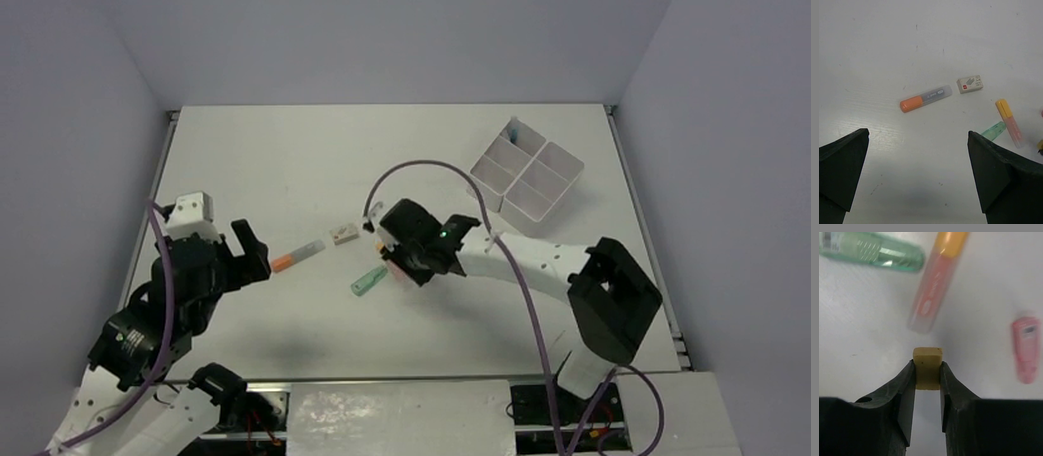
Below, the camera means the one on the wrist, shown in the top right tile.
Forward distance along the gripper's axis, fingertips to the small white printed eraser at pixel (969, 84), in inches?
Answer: Approx. 9.1 inches.
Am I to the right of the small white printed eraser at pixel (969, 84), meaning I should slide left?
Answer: No.
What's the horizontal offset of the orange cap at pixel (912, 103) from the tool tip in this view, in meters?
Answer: Left by 0.021 meters.
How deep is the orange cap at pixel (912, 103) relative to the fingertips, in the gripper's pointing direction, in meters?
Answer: Approx. 0.172 meters.
